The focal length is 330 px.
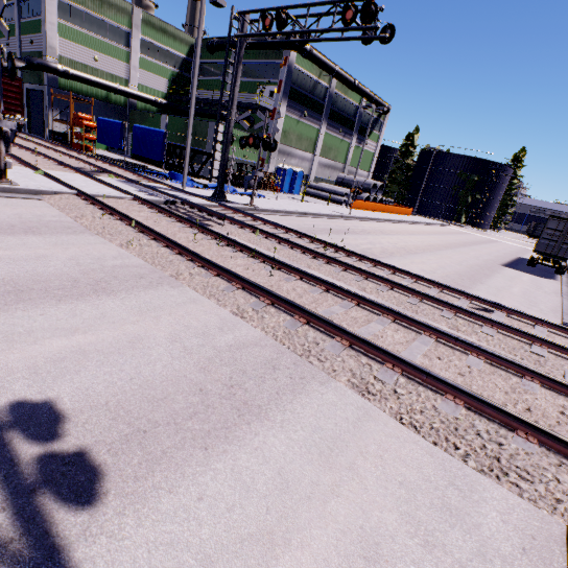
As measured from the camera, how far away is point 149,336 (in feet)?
16.1

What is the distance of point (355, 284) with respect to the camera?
9.74 meters

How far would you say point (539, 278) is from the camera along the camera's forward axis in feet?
64.5

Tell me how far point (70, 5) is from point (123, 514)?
4610 centimetres

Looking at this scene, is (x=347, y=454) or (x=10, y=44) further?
(x=10, y=44)

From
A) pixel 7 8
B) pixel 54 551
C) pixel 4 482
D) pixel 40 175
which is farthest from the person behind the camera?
pixel 7 8

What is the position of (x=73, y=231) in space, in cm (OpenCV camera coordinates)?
(-551, -137, 890)

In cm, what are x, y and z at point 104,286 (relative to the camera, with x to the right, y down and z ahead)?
(-328, 6, 618)

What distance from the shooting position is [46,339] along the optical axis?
434 cm

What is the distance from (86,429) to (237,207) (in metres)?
16.3

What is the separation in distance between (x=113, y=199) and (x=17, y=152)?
11.3m

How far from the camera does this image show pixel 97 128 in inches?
1096

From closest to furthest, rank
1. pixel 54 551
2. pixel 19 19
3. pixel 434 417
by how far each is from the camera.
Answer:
pixel 54 551
pixel 434 417
pixel 19 19

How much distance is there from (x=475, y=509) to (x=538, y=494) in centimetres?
89

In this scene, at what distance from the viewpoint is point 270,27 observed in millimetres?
14763

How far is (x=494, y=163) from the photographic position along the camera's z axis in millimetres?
62466

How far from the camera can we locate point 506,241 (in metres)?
47.9

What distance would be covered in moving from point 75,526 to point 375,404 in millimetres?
3473

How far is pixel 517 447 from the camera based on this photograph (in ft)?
13.3

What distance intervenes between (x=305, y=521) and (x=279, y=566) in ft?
1.40

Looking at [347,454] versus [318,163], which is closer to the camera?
[347,454]

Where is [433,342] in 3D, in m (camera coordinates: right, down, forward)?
(3.03, 1.20, 6.67)

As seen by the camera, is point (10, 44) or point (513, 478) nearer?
point (513, 478)
